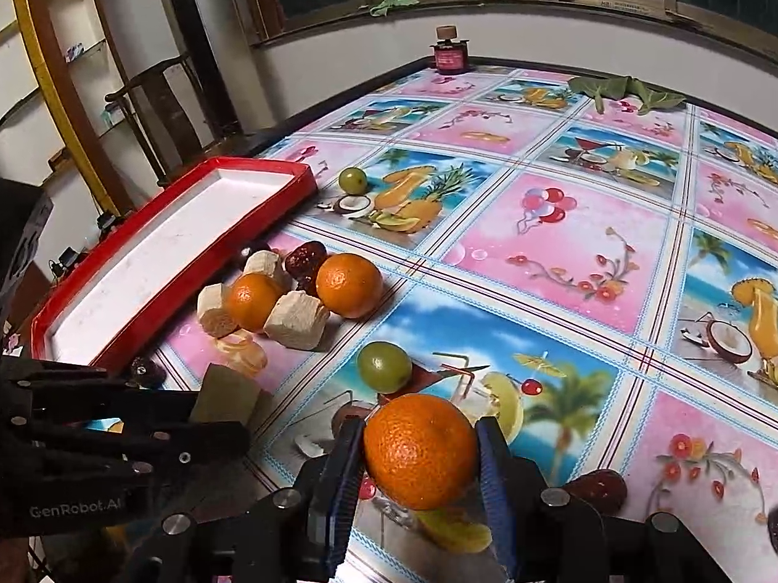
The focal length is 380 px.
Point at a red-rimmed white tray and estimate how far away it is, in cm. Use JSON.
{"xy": [142, 273], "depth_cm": 29.3}
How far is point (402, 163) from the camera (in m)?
0.33
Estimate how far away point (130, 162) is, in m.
1.44
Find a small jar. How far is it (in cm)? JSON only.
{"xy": [450, 53], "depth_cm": 51.4}
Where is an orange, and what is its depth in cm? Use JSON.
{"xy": [419, 443], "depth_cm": 10.2}
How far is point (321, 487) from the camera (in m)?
0.08
